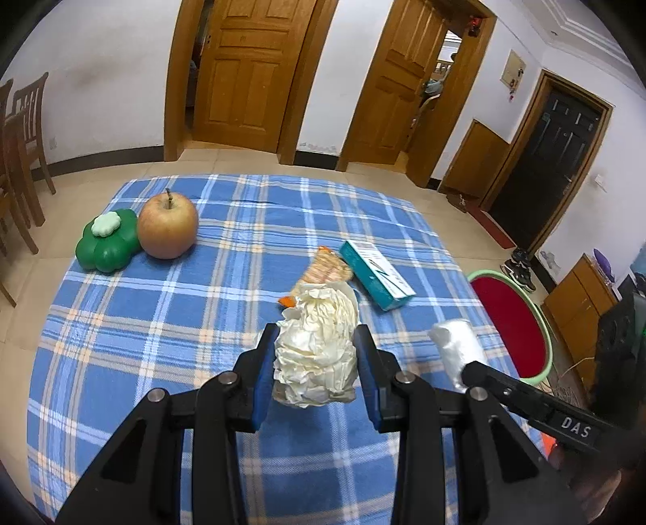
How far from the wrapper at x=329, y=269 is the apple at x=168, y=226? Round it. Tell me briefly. Around 17 cm, point to point.
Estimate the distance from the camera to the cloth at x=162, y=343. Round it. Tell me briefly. The depth is 17 cm.
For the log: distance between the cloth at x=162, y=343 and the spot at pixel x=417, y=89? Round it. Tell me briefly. approx 265 cm
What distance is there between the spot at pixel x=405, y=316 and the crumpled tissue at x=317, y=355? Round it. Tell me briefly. Around 19 cm.
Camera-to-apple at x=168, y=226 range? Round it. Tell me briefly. The camera is 20 cm from the apple at x=168, y=226.
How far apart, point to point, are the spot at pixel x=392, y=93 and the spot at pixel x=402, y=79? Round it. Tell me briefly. 19 cm or so.
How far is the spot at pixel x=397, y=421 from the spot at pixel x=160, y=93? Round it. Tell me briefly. Close to 187 cm.
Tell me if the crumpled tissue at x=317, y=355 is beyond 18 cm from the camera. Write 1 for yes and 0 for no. 0
